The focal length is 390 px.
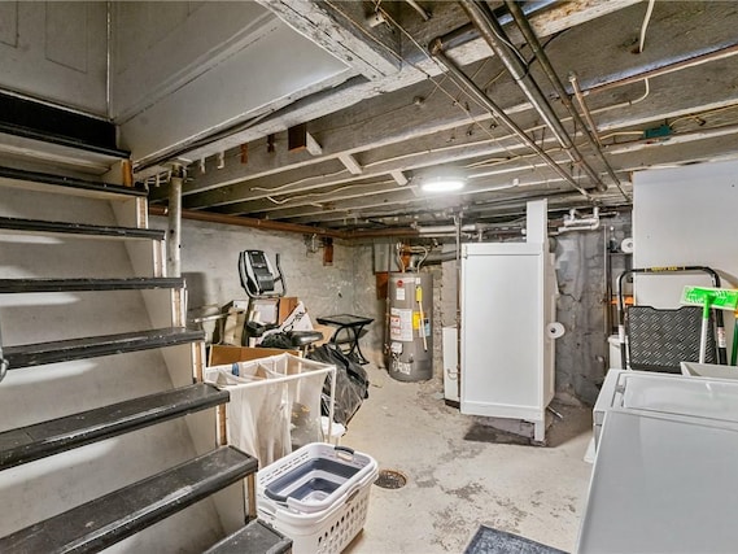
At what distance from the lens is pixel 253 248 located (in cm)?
468

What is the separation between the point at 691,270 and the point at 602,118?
1334 mm

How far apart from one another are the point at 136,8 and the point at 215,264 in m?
2.60

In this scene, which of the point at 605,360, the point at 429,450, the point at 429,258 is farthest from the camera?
the point at 429,258

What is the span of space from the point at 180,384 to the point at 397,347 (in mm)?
3811

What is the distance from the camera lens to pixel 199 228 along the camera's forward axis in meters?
4.11

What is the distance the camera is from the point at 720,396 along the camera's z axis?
4.68 feet

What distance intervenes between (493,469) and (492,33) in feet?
9.43

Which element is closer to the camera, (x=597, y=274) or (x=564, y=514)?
(x=564, y=514)

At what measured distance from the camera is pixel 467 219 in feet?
15.3

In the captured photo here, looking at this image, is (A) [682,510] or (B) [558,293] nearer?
(A) [682,510]

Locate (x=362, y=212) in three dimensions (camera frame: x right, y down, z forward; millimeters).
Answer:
(-81, -731, 4422)

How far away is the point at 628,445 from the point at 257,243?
4303 mm

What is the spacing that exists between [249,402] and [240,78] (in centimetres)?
155

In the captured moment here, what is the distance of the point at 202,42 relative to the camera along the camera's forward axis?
1.68 meters

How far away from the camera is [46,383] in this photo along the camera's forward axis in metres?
1.33

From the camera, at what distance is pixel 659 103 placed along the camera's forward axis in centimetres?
169

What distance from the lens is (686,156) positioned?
2.48 meters

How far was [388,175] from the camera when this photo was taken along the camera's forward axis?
301 cm

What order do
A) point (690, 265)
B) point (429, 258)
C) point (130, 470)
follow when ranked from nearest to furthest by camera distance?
point (130, 470)
point (690, 265)
point (429, 258)

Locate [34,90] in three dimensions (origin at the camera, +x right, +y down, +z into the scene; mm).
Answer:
(-1655, -923, 1871)

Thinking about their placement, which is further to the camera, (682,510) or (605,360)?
(605,360)

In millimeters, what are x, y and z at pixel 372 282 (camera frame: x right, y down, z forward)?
(48, 80, 6090)
